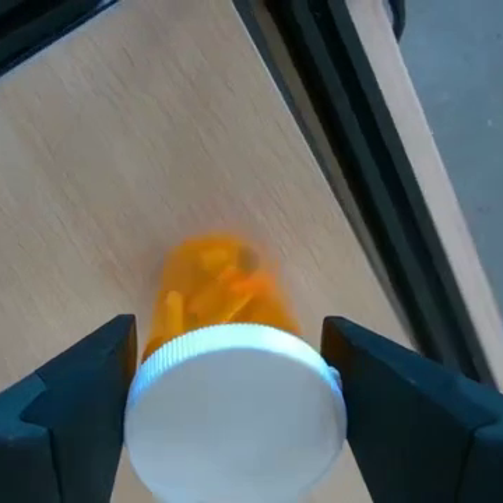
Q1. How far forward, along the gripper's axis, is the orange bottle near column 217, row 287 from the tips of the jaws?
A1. 36 mm

